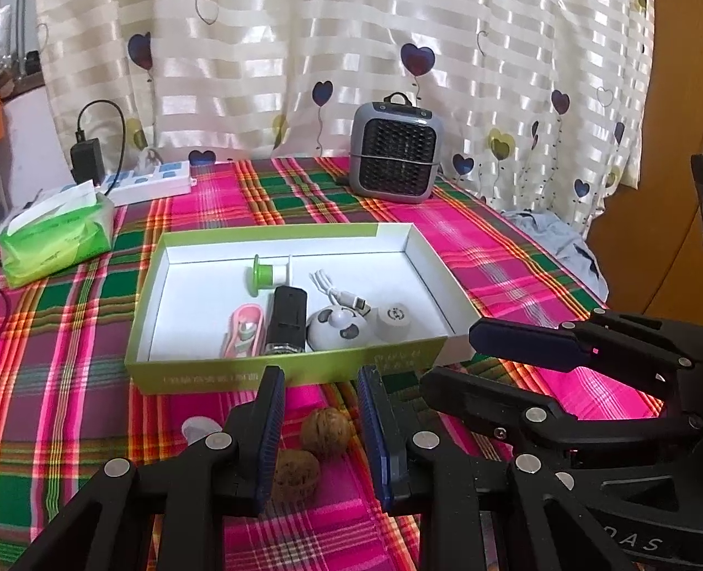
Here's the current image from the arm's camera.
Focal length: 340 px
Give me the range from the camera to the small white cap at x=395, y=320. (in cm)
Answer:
About 24.3 cm
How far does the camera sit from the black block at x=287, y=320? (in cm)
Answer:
About 22.7 cm
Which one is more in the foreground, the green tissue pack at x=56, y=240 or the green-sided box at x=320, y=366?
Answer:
The green-sided box
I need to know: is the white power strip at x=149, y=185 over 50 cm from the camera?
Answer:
Nope
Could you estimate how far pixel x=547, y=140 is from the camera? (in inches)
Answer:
About 28.7 in
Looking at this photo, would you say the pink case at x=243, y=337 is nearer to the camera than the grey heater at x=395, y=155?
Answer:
Yep
